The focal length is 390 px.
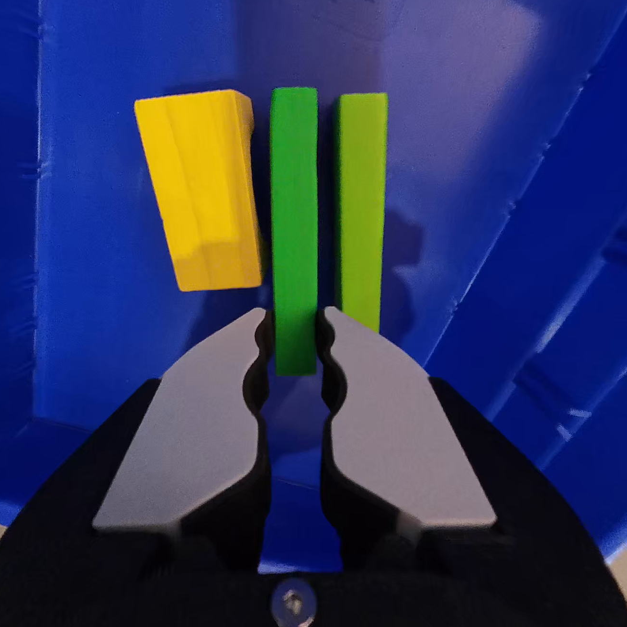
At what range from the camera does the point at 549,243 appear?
138 mm

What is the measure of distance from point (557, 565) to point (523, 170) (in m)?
0.14

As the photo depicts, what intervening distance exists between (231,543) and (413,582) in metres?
0.04

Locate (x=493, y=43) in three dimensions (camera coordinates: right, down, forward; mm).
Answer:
(60, -90, 139)

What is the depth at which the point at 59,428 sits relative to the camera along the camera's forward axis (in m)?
0.20

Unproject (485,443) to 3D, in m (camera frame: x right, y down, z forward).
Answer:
(0.035, 0.027, 0.078)

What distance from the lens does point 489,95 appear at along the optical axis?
145mm

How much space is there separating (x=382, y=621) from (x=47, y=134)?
181mm

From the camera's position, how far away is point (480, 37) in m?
0.14

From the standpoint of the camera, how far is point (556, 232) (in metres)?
0.14

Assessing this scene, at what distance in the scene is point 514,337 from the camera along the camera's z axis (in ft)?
0.46

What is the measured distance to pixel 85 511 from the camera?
0.203ft

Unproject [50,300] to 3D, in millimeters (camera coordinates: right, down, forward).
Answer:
(-121, -5, 172)

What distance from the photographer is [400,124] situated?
148mm

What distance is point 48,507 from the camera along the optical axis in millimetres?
62

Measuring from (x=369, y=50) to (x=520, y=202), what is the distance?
80mm

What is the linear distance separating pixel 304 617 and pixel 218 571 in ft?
0.05
